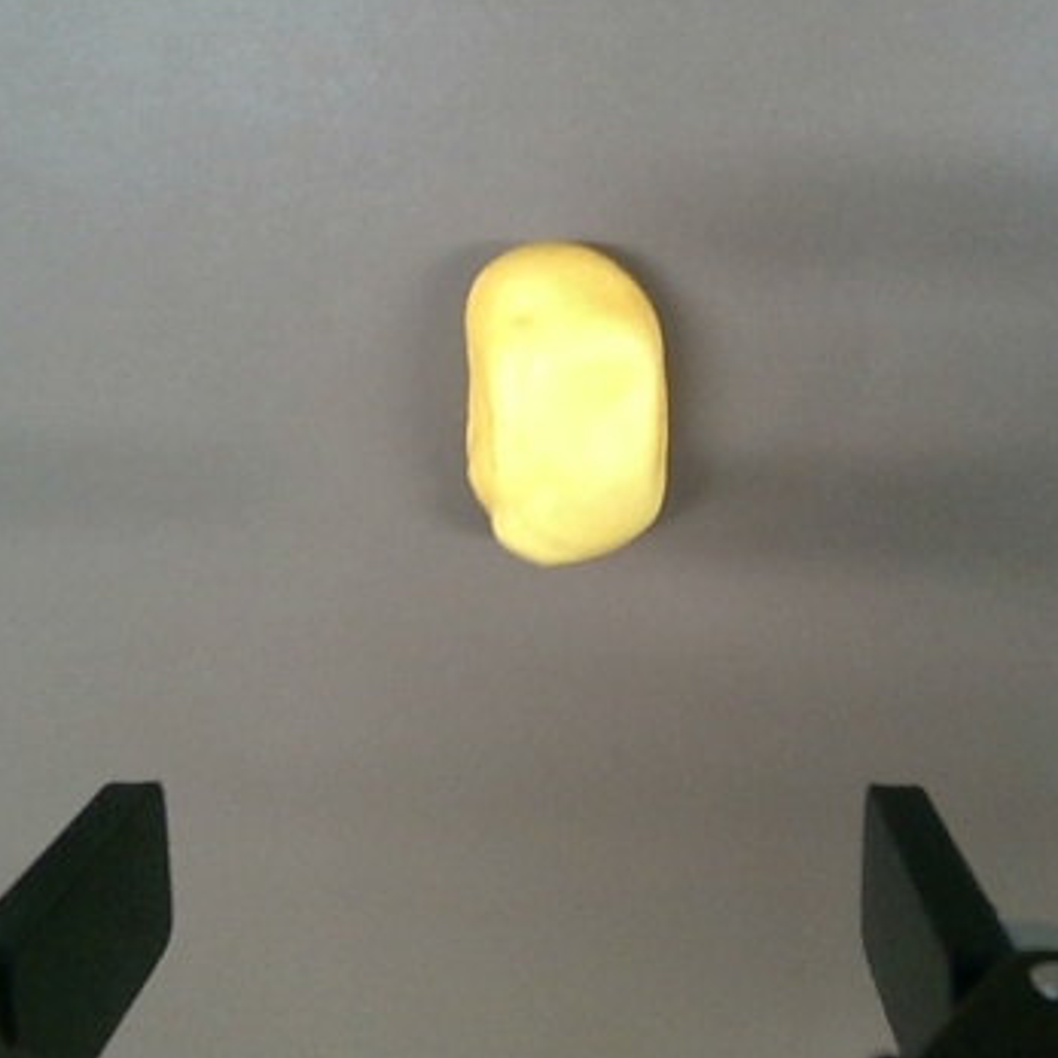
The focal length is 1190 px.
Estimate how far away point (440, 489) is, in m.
0.374
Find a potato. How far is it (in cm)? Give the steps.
Position in the image: (571, 407)
Opposite edges: (564, 241), (571, 561)
Apparent size = sqrt((571 - 564)^2 + (561 - 241)^2) = 320 px
True size: about 9.0 cm
Depth = focal length * true size / apparent size = 1190 * 9.0 / 320 = 33.5 cm
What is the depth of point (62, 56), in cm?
34.5
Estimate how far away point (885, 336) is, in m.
0.358
